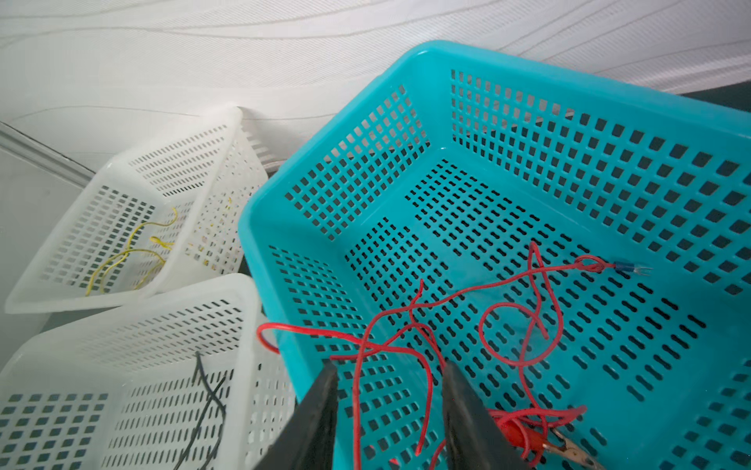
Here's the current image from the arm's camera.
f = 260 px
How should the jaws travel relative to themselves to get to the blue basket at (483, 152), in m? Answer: 0.110 m right, 0.027 m up and 0.242 m forward in the hand's frame.
